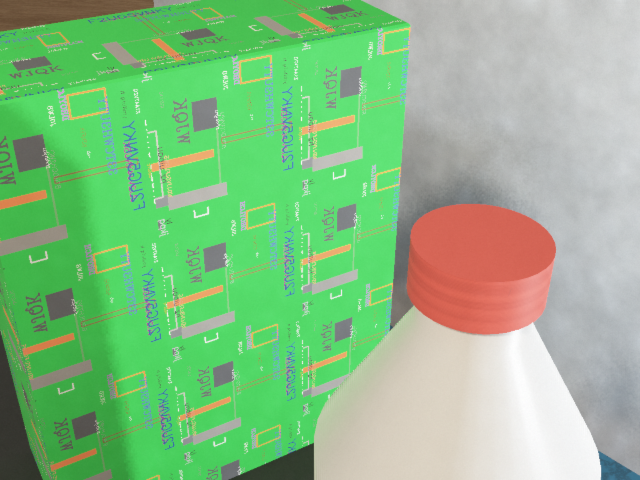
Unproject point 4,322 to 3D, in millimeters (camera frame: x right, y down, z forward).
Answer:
(-120, 32, 319)

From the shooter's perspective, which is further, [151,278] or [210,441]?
[210,441]

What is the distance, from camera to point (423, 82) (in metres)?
0.95

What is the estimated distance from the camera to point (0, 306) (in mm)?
315

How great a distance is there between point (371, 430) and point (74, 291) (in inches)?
5.42

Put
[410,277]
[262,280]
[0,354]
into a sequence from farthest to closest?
[0,354] > [262,280] > [410,277]

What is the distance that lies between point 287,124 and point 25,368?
126 mm

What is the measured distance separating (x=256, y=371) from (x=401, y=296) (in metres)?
0.79

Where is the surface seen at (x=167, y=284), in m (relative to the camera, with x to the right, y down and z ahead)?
(-0.055, 0.016, 0.302)

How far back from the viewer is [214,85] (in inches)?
10.76

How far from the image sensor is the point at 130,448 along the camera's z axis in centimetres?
33.2

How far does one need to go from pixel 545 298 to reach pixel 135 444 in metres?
0.21

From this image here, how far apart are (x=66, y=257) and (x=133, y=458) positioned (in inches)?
4.01

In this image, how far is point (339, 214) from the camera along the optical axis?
330 millimetres

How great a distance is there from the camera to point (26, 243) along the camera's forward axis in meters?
0.27

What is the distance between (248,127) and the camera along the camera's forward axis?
0.945 feet

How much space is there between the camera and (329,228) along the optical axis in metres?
0.33

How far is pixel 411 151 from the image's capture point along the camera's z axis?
101.0 cm

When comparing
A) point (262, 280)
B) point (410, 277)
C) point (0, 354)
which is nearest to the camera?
point (410, 277)

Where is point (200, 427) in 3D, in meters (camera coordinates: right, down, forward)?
(-0.050, 0.078, 0.347)

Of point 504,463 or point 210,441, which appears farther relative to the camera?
point 210,441
